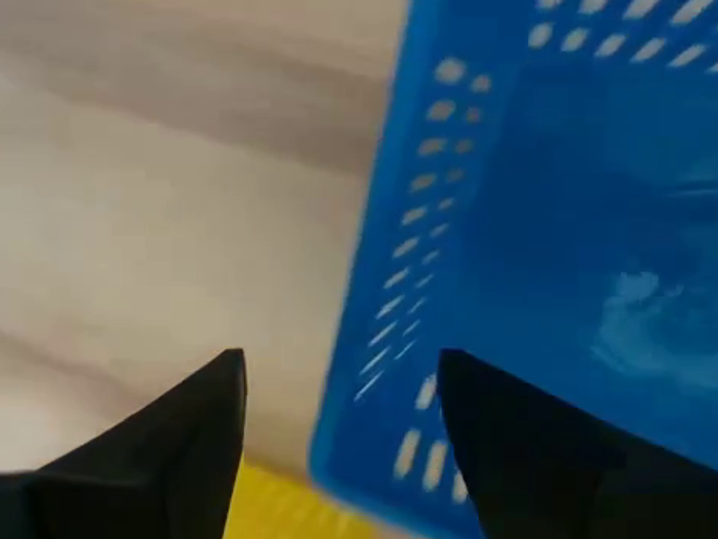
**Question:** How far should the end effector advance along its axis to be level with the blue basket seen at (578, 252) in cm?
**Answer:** 3.1 cm

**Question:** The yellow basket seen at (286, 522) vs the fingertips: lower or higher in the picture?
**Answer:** lower

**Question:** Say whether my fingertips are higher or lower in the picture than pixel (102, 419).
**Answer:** higher

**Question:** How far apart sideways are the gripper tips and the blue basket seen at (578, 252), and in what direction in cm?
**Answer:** right by 6.3 cm

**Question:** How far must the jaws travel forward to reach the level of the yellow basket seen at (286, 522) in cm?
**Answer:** 5.7 cm

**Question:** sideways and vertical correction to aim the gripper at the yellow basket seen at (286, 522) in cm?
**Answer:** left by 1.6 cm / down by 10.4 cm

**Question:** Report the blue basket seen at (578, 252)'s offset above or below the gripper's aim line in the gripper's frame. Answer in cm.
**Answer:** up by 1.6 cm

